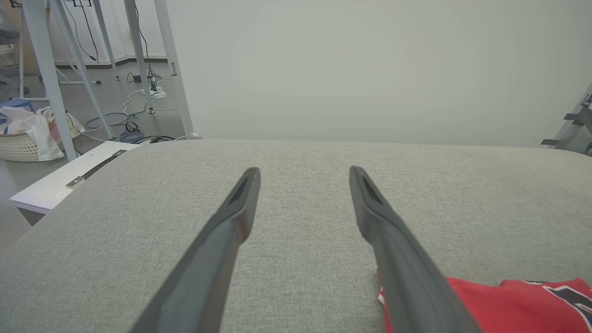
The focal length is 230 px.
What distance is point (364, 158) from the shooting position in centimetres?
39.8

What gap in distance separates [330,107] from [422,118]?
27.6 cm

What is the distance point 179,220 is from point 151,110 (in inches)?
60.46

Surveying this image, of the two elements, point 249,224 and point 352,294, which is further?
point 352,294

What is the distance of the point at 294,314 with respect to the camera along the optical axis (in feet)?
0.629

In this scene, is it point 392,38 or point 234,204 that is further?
point 392,38

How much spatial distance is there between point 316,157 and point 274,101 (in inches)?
12.46

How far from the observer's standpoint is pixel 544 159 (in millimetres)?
437

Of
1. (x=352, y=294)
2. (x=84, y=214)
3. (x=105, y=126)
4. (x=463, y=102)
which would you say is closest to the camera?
(x=352, y=294)

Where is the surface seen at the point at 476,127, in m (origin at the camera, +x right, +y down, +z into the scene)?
(0.557, -0.094, 0.679)

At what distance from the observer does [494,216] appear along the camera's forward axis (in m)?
0.286

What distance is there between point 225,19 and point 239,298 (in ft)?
1.921

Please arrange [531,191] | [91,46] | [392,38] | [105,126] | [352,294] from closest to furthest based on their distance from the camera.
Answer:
1. [352,294]
2. [531,191]
3. [392,38]
4. [105,126]
5. [91,46]

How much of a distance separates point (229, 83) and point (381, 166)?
46.9 centimetres

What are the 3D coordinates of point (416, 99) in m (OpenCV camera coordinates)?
(0.345, -0.168, 0.634)

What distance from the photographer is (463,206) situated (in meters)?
0.299

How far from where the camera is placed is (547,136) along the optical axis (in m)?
0.689

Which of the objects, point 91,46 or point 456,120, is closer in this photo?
point 456,120

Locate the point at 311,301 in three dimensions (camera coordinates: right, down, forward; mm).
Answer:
(14, 129, 200)

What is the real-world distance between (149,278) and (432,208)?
1.102ft

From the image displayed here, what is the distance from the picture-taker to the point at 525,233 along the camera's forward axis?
0.264 metres

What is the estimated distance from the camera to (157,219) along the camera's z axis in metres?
0.273

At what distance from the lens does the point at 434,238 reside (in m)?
0.256
